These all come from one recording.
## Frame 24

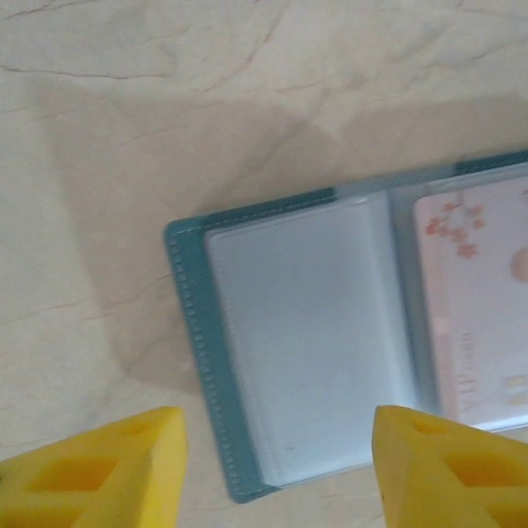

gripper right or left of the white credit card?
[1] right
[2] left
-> 2
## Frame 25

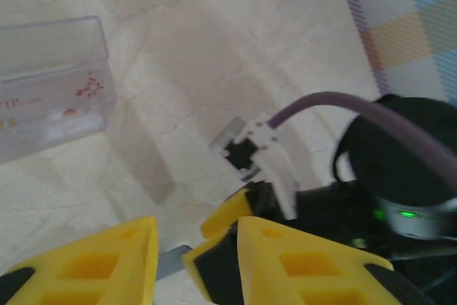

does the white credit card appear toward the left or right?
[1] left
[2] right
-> 1
